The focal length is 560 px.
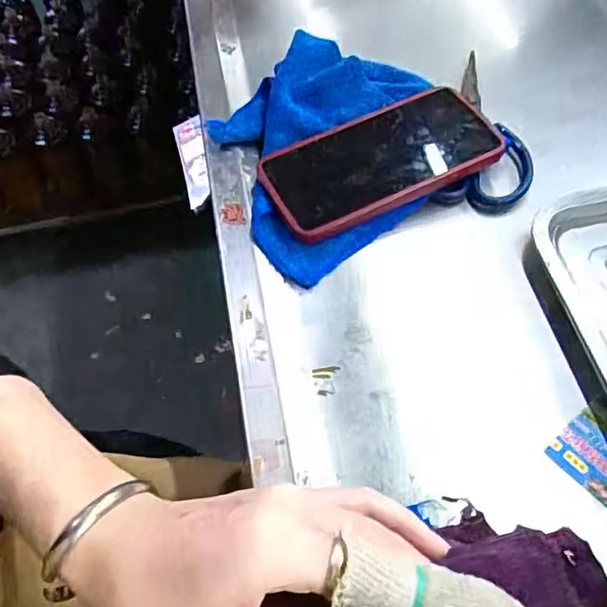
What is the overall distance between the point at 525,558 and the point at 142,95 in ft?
3.617

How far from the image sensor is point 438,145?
1.334ft

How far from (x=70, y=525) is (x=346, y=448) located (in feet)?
0.486

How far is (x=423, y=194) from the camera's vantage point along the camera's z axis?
39.5cm

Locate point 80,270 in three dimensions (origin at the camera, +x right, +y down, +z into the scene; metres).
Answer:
(-0.477, -0.070, 1.215)

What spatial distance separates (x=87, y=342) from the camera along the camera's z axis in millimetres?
1163

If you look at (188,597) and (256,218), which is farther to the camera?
(256,218)

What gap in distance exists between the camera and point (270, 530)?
0.197 meters

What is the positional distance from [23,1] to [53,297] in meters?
0.669

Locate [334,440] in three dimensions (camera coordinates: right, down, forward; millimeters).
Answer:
(17, 78, 320)

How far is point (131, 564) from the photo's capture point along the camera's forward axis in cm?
21.2

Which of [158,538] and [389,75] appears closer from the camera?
[158,538]

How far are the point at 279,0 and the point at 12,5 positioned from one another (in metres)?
0.688

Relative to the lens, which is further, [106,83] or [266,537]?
[106,83]

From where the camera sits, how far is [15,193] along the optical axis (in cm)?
117.0

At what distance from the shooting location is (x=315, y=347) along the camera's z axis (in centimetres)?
34.7

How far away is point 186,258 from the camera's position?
1.193 metres

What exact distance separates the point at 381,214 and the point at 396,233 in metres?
0.018

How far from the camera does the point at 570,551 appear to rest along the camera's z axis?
27.4 centimetres

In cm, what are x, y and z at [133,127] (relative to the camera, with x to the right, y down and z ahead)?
(-33.2, -34.4, 110.9)

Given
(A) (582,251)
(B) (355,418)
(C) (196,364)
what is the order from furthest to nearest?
(C) (196,364) > (A) (582,251) > (B) (355,418)

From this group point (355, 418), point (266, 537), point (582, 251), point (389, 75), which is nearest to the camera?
point (266, 537)

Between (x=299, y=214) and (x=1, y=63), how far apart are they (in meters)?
1.075
